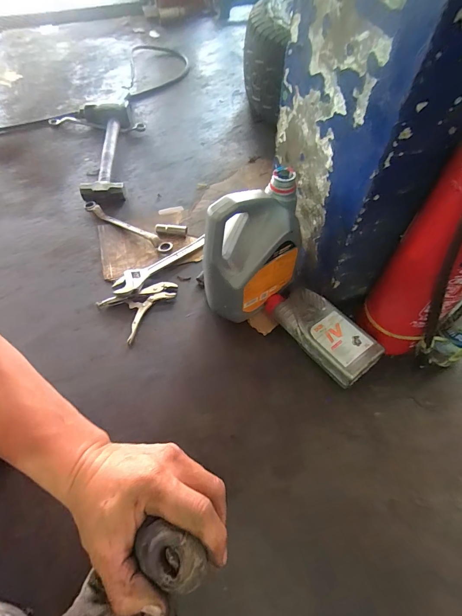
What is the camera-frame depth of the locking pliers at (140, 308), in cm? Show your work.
Edge pixels: (96, 305), (177, 286)
Real size parallel to the image plane ≈ 18.7 cm
Size in the image = √((177 − 96)² + (305 − 286)²) = 83 px
Focal length ≈ 330 px
Distance from the camera = focal length × real size ÷ size in the image = 330 × 18.7 ÷ 83 = 74.3 cm
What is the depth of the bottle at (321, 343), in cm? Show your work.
Edge pixels: (288, 296), (367, 371)
Real size parallel to the image plane ≈ 22.0 cm
Size in the image = √((367 − 288)² + (371 − 296)²) = 109 px
Distance from the camera = focal length × real size ÷ size in the image = 330 × 22.0 ÷ 109 = 66.6 cm
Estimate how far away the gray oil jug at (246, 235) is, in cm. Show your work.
Edge pixels: (289, 169), (234, 322)
Real size parallel to the image plane ≈ 31.2 cm
Size in the image = √((289 − 234)² + (322 − 169)²) = 163 px
Distance from the camera = focal length × real size ÷ size in the image = 330 × 31.2 ÷ 163 = 63.2 cm
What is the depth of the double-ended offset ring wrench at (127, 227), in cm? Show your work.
Edge pixels: (84, 205), (170, 251)
Real size parallel to the image plane ≈ 25.6 cm
Size in the image = √((170 − 84)² + (251 − 205)²) = 98 px
Distance from the camera = focal length × real size ÷ size in the image = 330 × 25.6 ÷ 98 = 86.2 cm
